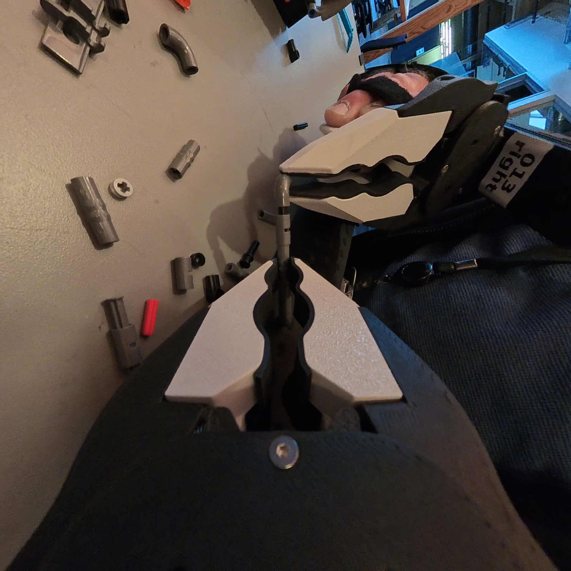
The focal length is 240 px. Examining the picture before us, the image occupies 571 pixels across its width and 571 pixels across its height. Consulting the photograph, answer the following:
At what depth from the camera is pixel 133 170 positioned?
0.108m

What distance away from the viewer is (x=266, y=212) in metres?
0.182

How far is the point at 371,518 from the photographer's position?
0.134ft

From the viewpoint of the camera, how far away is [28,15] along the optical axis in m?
0.082

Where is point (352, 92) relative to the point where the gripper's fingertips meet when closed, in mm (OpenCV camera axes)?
(43, -108, 2)

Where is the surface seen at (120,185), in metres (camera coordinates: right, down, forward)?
(-0.070, -0.043, 0.102)

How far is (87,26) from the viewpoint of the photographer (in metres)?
0.092

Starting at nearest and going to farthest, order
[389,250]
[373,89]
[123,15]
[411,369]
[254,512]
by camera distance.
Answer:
1. [254,512]
2. [411,369]
3. [123,15]
4. [373,89]
5. [389,250]

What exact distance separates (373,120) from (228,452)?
150mm

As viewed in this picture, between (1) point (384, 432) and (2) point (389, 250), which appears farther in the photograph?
(2) point (389, 250)

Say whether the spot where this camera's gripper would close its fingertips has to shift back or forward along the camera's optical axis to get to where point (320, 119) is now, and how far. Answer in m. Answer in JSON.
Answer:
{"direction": "forward", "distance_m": 0.150}

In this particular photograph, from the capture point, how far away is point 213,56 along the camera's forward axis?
6.02 inches

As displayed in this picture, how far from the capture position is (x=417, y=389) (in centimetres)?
6.5

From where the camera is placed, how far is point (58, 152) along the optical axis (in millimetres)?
86

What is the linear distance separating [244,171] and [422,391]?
0.168 metres

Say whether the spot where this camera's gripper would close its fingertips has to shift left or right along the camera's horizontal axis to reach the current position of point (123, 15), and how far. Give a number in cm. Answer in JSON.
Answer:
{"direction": "left", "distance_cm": 6.9}

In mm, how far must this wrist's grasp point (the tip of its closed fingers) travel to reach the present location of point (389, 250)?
193

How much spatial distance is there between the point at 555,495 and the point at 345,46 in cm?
63.1

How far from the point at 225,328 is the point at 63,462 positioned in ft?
0.233

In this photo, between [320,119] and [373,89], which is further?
[320,119]

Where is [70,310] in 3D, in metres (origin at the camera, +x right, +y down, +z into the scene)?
(-0.077, 0.009, 0.086)

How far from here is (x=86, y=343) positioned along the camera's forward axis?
0.294ft

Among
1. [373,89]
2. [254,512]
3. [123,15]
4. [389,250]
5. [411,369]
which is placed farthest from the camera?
[389,250]

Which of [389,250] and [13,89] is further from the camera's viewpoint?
[389,250]

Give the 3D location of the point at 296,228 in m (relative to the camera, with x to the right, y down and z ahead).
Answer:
(0.010, -0.050, 0.211)

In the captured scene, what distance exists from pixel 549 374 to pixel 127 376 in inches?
10.36

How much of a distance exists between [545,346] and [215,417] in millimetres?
244
